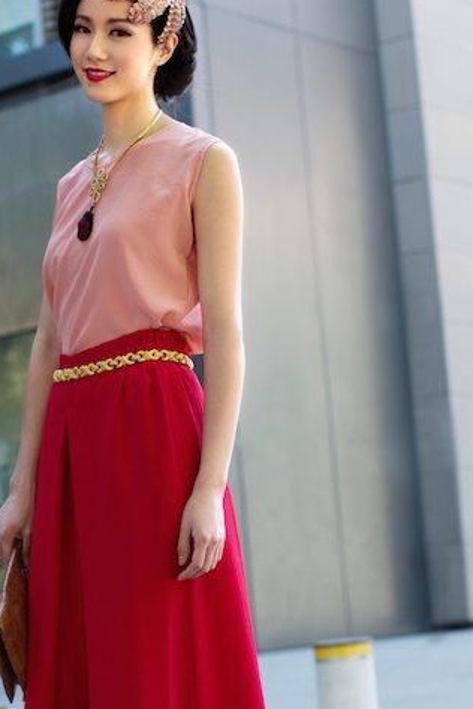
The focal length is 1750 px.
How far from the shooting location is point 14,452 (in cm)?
1787

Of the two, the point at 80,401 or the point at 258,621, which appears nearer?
the point at 80,401

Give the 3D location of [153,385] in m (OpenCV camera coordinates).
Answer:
(-0.16, 0.06, 3.47)

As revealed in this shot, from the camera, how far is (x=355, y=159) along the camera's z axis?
62.3ft

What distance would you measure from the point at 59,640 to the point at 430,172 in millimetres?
16143

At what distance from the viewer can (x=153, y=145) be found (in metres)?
3.58

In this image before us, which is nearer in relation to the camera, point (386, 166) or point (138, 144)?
point (138, 144)

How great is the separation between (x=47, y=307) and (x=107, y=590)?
2.40ft

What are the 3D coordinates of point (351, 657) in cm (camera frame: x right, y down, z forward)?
(54, 143, 823)

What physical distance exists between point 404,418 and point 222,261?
51.4 feet

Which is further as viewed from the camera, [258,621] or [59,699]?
[258,621]

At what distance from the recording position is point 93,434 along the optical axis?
11.3ft

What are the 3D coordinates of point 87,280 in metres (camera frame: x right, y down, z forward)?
(-0.30, -0.15, 3.52)

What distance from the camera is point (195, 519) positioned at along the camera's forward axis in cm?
330

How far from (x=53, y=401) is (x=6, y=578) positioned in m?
0.38

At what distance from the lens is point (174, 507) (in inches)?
133

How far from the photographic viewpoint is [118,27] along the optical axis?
355 cm

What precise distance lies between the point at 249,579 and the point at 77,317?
13874 mm

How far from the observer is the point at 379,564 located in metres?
18.5

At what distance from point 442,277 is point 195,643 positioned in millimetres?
15922

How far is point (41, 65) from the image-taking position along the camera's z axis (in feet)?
57.9
